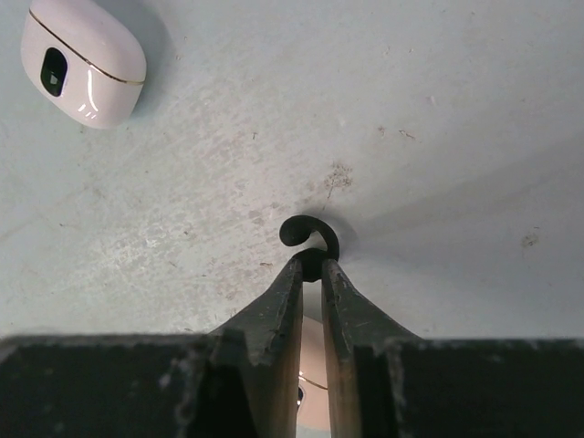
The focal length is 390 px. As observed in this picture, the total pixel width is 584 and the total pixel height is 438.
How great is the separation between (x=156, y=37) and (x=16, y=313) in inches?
8.03

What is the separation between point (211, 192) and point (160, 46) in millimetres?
64

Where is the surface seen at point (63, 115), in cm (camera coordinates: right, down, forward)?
(-11.1, -5.1, 19.7)

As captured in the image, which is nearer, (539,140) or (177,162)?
(539,140)

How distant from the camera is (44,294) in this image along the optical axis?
9.53 inches

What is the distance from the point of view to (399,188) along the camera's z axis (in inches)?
5.62

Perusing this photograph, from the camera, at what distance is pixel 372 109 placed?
139mm

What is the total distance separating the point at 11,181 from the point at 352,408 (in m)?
0.24

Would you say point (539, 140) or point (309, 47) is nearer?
point (539, 140)

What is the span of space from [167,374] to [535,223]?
133mm

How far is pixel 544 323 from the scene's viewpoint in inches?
5.34

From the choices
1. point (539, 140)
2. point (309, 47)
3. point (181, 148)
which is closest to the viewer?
point (539, 140)

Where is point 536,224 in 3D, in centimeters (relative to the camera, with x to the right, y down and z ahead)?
(8.3, 0.2, 12.8)

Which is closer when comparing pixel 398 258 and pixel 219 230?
pixel 398 258

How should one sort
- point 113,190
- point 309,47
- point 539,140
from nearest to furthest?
1. point 539,140
2. point 309,47
3. point 113,190

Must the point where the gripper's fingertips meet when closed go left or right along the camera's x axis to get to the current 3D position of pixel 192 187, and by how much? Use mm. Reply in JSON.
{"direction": "left", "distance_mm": 52}

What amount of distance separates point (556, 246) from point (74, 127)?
214mm

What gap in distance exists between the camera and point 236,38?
5.97 inches

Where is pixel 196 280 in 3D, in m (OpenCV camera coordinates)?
(-0.046, 0.030, 0.193)

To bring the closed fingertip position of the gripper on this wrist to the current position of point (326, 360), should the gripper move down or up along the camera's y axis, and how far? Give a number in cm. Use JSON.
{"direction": "down", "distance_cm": 3.5}

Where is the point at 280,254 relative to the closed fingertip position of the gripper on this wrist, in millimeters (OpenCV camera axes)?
(-12, -3, 21)

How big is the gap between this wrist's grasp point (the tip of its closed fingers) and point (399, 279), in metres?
0.04

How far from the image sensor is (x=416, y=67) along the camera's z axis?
0.425ft

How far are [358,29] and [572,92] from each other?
0.07 metres

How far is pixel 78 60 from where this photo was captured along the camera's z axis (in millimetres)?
154

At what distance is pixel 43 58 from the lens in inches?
6.30

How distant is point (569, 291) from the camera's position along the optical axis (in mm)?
129
